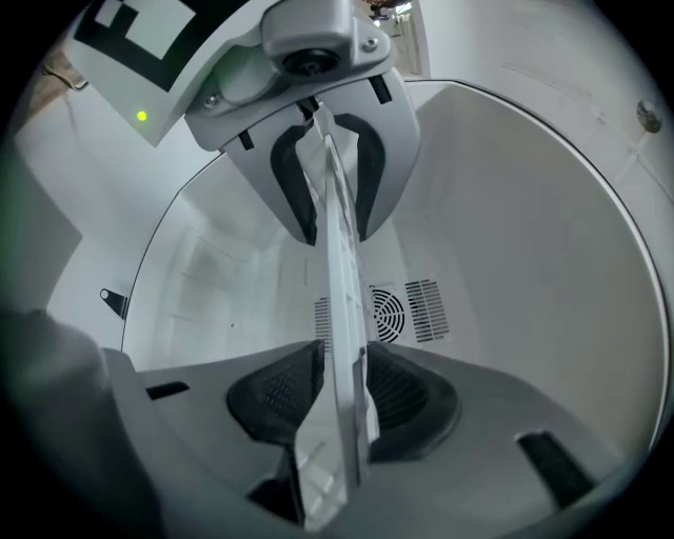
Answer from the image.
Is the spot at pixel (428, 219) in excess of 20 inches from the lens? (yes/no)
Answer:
No
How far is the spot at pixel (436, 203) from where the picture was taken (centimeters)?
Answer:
About 23.0 centimeters
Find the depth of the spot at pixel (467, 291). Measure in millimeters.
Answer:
About 189 millimeters
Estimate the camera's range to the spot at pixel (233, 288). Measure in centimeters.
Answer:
About 27.3 centimeters
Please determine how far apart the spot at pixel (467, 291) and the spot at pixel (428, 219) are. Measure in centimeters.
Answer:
About 14.0 centimeters
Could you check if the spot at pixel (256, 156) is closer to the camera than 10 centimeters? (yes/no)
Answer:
Yes
